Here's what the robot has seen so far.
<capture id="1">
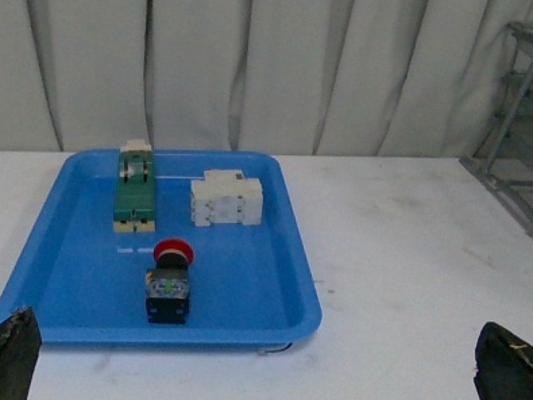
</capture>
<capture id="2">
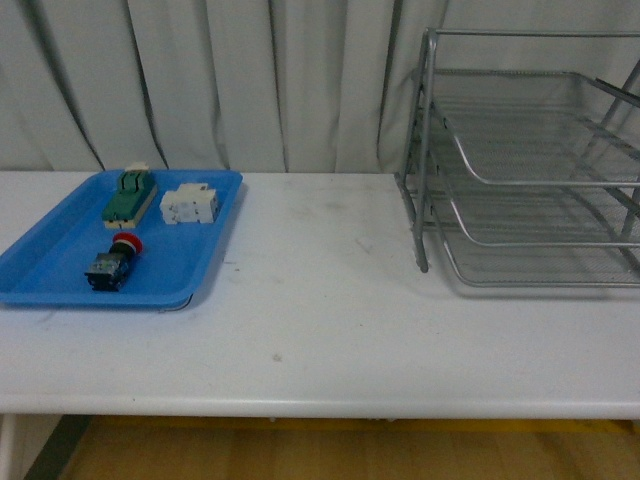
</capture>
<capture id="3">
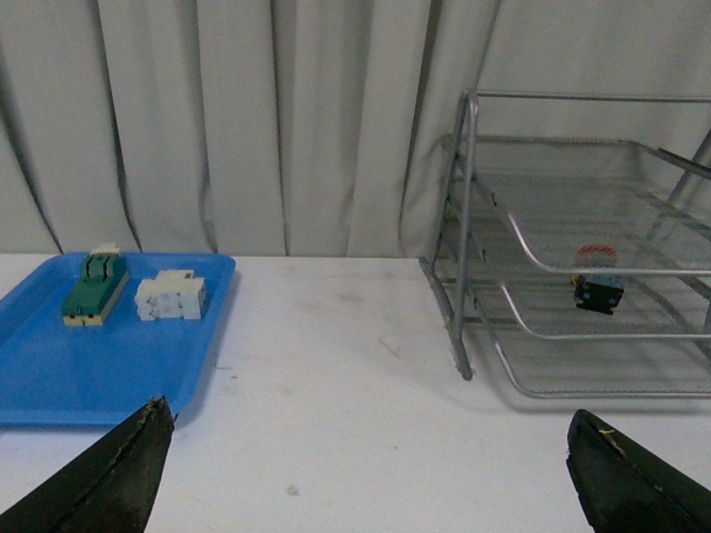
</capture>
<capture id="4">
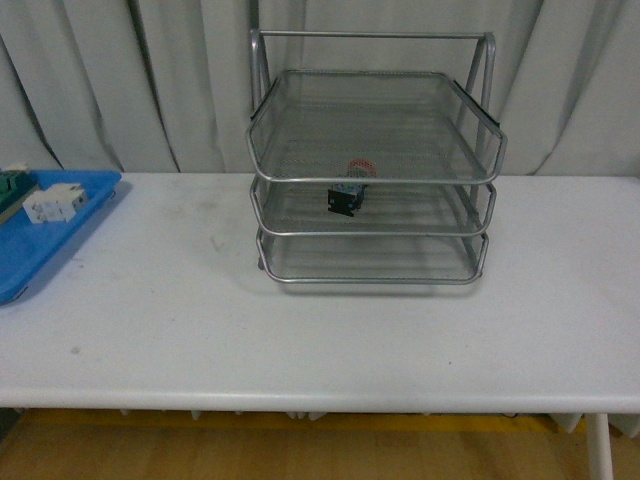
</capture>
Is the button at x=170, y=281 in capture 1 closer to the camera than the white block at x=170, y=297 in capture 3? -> Yes.
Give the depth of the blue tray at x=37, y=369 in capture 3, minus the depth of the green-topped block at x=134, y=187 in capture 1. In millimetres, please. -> -85 mm.
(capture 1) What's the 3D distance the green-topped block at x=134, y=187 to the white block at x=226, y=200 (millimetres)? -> 104 mm.
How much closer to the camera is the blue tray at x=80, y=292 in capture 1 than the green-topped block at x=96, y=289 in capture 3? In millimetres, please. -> 92 mm.
